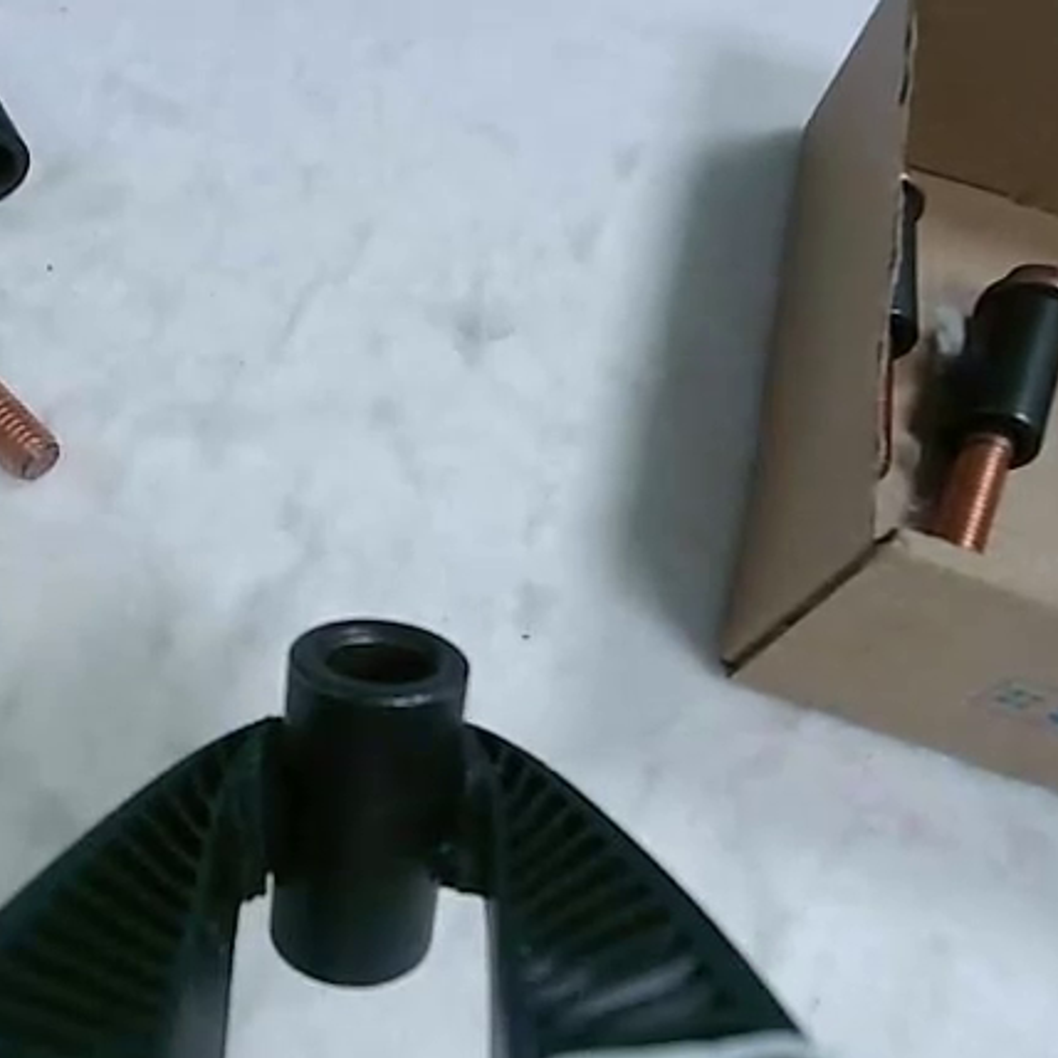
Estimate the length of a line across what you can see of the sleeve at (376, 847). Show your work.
Physical span ≈ 4.2 cm
Endpoints: (368, 620), (382, 983)
Span in pixels = √((382 − 368)² + (983 − 620)²) = 363 px
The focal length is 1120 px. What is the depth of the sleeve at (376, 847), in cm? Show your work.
Distance from the camera = focal length × physical span ÷ span in pixels = 1120 × 4.2 ÷ 363 = 13.0 cm
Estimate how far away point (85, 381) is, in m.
0.207
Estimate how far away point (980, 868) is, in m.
0.183
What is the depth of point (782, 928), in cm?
17.5
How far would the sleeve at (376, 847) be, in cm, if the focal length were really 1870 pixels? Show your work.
Distance from the camera = focal length × physical span ÷ span in pixels = 1870 × 4.2 ÷ 363 = 21.6 cm
